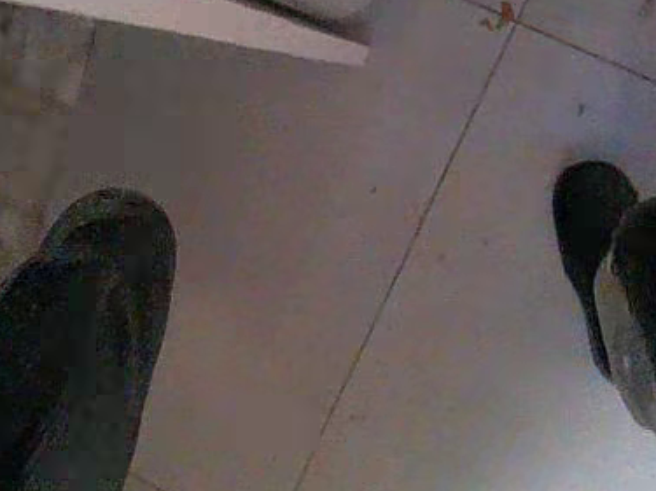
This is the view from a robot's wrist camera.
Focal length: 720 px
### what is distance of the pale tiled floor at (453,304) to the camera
The depth is 65.6 cm.

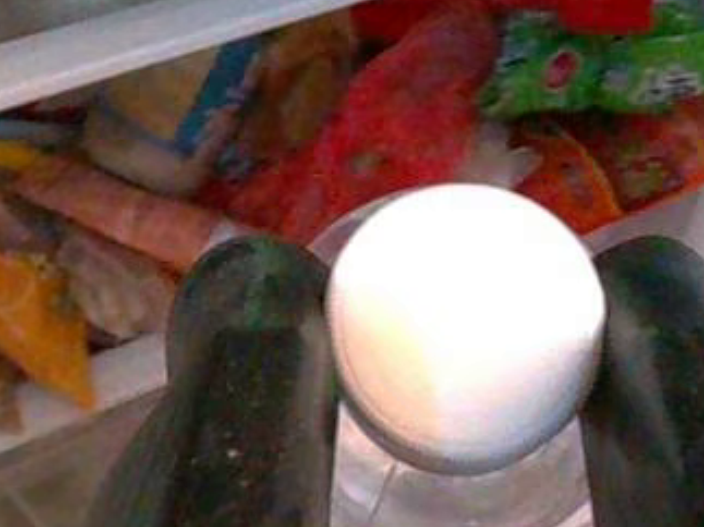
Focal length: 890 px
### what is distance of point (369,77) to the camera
The depth is 50.2 cm.

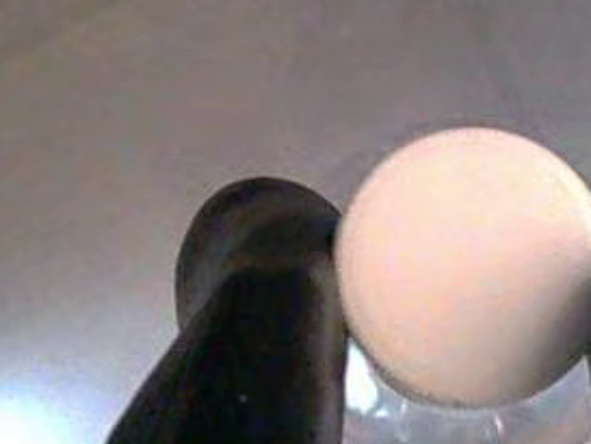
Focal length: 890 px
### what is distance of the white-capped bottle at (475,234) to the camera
The depth is 8.5 cm.

